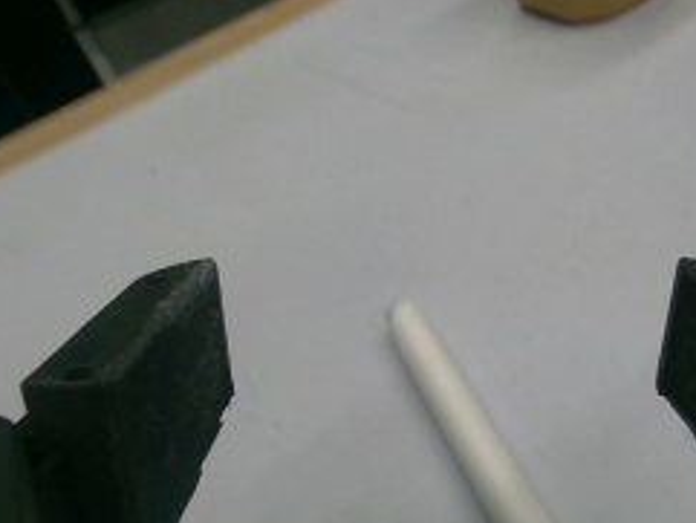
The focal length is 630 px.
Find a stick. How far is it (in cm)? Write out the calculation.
Location: (509, 501)
Edges: (486, 518), (531, 491)
Size in the image = sqrt((531 - 486)**2 + (518 - 491)**2) = 52 px
True size ~ 1.3 cm
Distance = focal length * true size / size in the image = 630 * 1.3 / 52 = 15.8 cm
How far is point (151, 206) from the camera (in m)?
0.282
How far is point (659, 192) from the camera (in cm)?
22.5
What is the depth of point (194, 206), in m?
0.276
